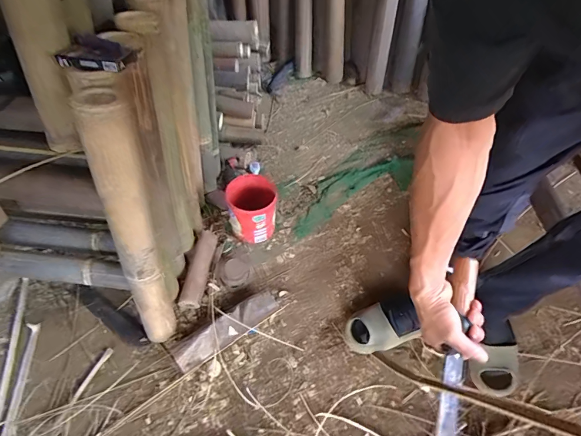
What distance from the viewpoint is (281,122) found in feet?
4.603

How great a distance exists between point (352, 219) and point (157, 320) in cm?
63.8

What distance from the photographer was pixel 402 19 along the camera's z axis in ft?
4.387

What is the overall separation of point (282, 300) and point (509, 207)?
586 millimetres

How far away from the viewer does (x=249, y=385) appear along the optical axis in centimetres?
82.3

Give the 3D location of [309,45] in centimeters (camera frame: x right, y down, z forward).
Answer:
(8.0, -74.9, 152.8)

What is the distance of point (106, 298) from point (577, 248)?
105.8 cm

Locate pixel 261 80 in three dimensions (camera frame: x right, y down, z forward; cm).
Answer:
(-12.5, -58.9, 151.4)

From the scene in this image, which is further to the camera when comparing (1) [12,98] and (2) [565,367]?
(2) [565,367]

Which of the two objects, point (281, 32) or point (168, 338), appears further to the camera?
point (281, 32)

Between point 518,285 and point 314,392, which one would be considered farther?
point 314,392

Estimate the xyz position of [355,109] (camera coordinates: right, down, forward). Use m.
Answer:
(0.267, -0.446, 1.441)

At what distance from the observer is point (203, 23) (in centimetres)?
90.4

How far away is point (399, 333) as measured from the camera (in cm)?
86.2

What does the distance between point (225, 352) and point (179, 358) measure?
0.111 m

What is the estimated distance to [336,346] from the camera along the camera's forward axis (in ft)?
2.907

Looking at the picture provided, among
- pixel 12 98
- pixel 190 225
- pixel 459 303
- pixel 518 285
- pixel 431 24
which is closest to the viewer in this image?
pixel 459 303

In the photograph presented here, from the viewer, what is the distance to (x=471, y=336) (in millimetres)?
482

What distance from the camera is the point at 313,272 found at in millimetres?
1005

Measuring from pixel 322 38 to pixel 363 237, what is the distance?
0.941m

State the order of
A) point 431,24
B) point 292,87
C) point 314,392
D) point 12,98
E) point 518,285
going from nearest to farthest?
1. point 12,98
2. point 518,285
3. point 314,392
4. point 431,24
5. point 292,87

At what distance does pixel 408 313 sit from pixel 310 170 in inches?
23.75

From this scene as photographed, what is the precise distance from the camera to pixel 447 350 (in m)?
0.489
